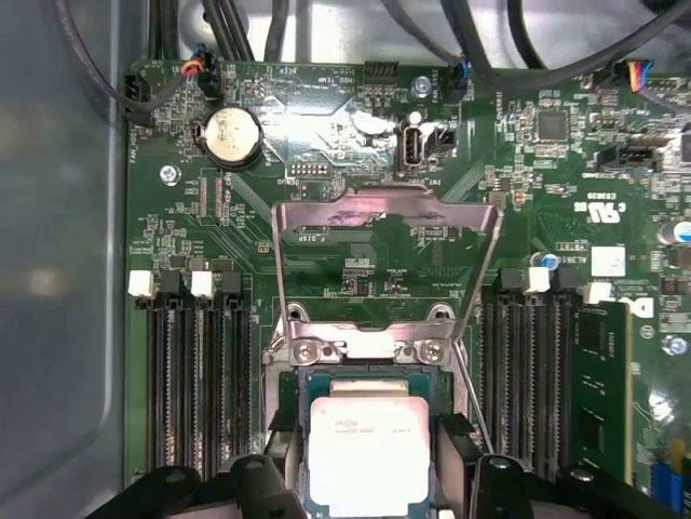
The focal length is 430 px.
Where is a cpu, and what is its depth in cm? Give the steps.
Pixel: (367, 434)
Opposite edges: (307, 447), (429, 447)
Span in the image = 429 − 307 = 122 px
Real span ≈ 4.2 cm
Distance from the camera = focal length × real span / span in the image = 430 × 4.2 / 122 = 14.8 cm
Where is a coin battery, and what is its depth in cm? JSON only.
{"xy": [229, 134], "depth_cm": 15.6}
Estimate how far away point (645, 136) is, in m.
0.17
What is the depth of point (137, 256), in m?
0.16
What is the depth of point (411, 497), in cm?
15.1
